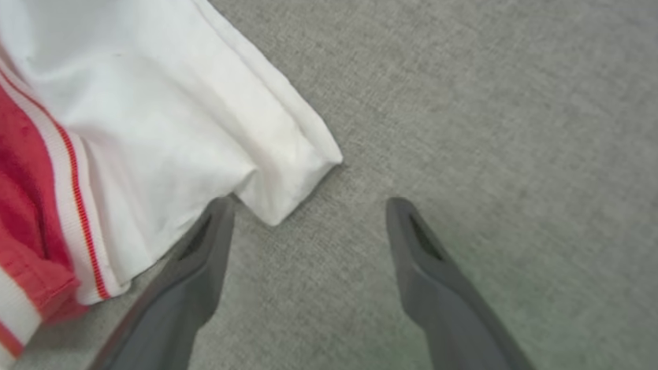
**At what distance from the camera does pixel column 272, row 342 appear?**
11.7 centimeters

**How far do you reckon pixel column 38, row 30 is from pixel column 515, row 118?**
14.6 centimeters

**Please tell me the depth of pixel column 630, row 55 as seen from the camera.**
12.5 centimeters

